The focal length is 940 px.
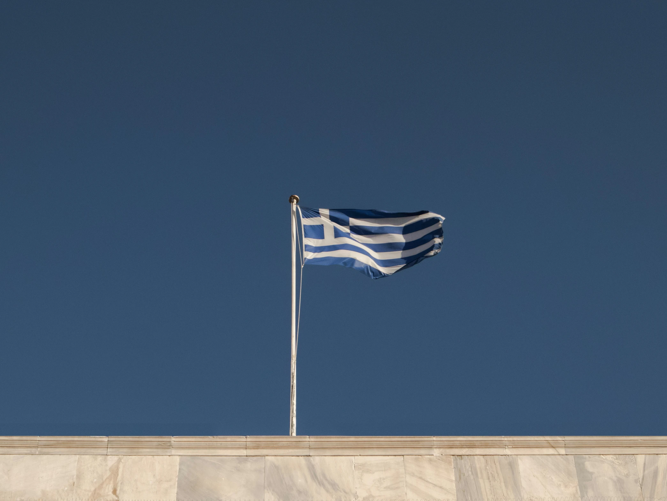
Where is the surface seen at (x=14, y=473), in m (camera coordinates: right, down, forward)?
(-5.46, 3.83, 15.98)

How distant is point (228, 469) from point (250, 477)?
0.42 meters

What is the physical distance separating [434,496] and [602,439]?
3250 millimetres

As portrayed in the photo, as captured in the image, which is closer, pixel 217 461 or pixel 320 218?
pixel 217 461

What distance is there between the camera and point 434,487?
53.8ft

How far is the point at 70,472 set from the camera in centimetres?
1603

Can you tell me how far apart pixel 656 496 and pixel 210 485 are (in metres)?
7.82

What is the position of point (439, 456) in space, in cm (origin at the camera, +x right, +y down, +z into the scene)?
(189, 365, 1666)

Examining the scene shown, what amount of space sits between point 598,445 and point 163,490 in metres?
7.76

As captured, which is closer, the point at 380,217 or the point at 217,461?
the point at 217,461

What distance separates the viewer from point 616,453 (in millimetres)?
16893

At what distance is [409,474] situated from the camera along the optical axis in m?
16.5

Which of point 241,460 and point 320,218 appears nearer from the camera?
point 241,460

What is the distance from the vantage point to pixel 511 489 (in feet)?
53.9

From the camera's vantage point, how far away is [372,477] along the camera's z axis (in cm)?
1639

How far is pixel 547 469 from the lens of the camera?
54.6 feet

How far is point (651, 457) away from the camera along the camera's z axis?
16.9m

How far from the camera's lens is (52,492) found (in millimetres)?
15865

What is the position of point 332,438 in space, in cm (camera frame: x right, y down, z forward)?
(-2, 331, 1656)

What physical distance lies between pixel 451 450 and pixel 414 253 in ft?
16.8

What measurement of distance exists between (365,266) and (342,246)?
0.66m
